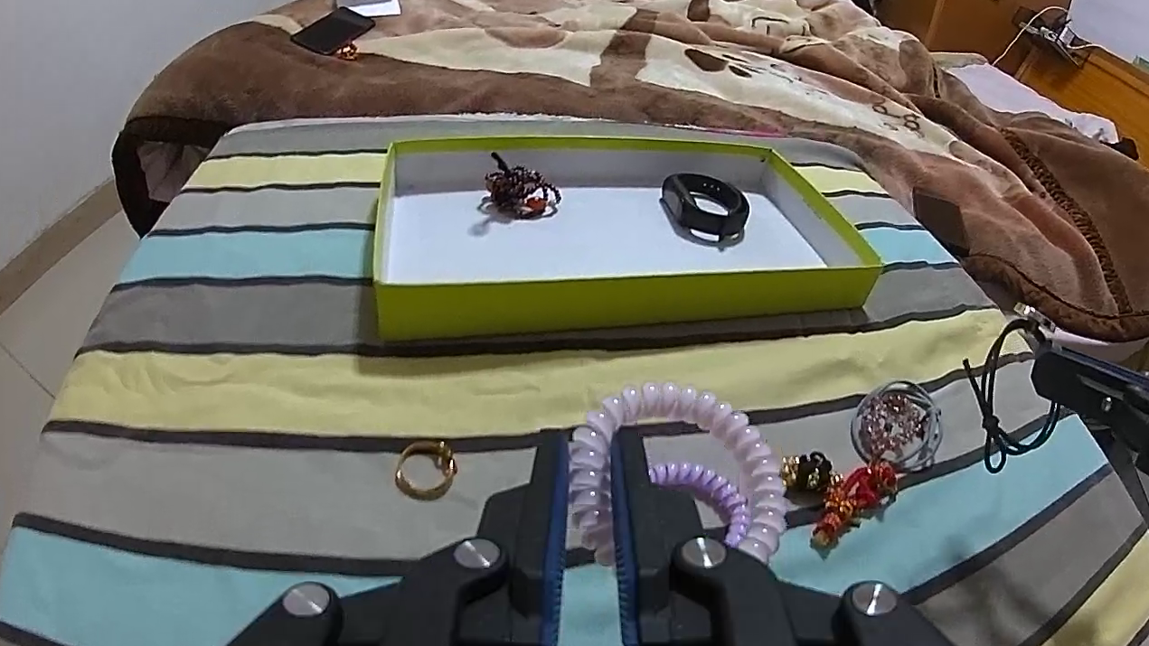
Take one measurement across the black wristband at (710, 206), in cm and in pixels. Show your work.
True span ≈ 5.8 cm
Edge pixels: (662, 191), (747, 219)
Apparent span = √((747 - 662)² + (219 - 191)²) = 89 px
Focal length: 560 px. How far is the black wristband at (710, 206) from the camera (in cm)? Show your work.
Depth = focal length × true span / apparent span = 560 × 5.8 / 89 = 36.5 cm
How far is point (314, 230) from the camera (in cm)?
29.8
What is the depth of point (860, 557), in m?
0.184
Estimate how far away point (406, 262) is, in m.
0.285
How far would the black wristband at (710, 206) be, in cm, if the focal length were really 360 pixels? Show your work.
Depth = focal length × true span / apparent span = 360 × 5.8 / 89 = 23.5 cm
